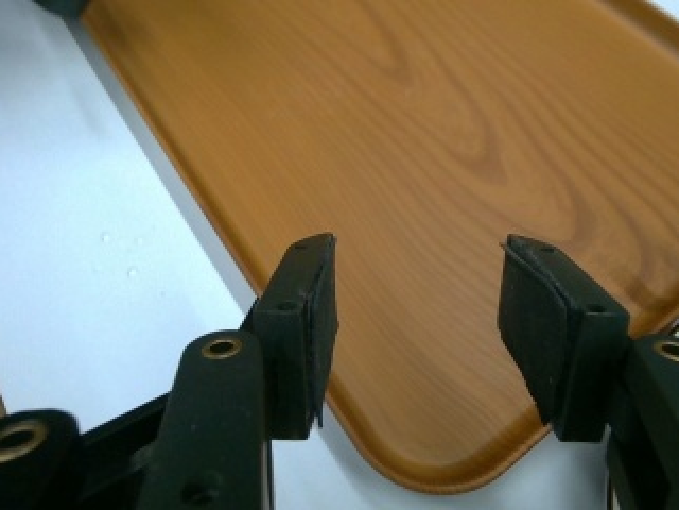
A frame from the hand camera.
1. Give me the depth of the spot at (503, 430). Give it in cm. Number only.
15.8
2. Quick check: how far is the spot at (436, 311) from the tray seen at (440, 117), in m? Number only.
0.101
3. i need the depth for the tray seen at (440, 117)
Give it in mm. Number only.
224
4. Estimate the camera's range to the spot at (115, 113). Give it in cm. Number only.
23.4
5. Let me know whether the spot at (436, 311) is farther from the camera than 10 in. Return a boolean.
False
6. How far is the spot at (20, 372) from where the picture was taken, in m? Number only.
0.179
